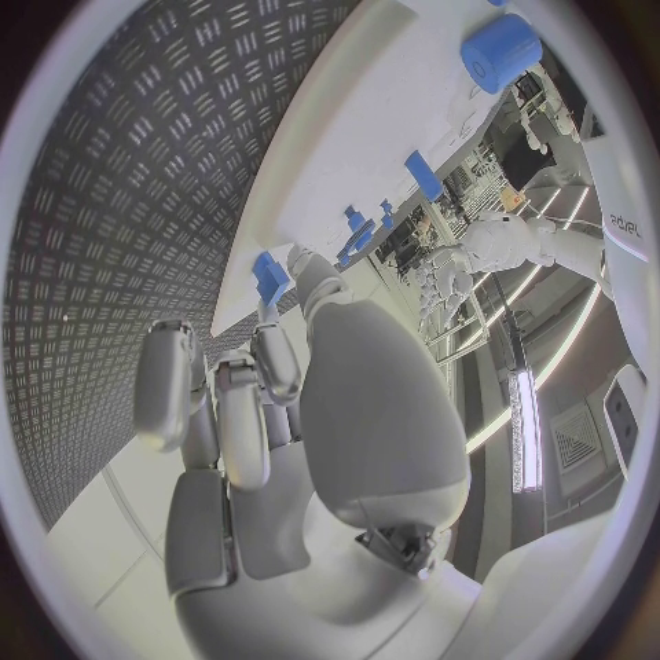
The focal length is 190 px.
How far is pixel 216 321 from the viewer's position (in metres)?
0.154

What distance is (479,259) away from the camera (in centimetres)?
29.1

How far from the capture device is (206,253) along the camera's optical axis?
0.089m

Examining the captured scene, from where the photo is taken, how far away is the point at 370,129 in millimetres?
68

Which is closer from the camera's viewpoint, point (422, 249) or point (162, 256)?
point (162, 256)

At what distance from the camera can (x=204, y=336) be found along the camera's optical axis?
165 millimetres

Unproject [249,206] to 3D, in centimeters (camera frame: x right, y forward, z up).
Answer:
(-3.7, 8.2, 5.0)

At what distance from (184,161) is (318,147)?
0.051 metres

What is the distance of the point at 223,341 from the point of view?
0.742 feet

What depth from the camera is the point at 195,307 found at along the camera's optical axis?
11.8 centimetres

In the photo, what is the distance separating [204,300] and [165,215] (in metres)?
0.076

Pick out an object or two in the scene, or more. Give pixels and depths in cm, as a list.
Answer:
- small blue peg (270, 277): 12.3 cm

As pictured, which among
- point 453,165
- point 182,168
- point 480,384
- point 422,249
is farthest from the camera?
point 480,384

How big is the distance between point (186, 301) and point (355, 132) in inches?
4.93

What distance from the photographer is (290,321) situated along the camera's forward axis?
1.071 metres

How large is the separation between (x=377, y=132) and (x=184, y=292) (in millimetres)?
131

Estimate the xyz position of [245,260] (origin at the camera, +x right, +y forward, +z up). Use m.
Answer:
(-0.051, 0.113, 0.037)

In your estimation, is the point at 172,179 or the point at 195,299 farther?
the point at 195,299
